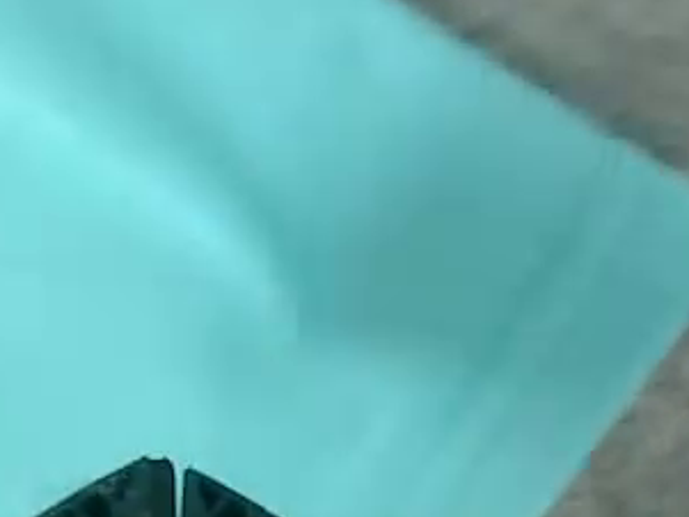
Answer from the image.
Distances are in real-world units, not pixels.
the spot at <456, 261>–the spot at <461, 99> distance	0.9 inches
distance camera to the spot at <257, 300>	5.8 inches
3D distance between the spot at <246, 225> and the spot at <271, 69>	0.8 inches
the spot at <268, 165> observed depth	5.5 inches
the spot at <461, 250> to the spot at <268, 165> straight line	1.2 inches
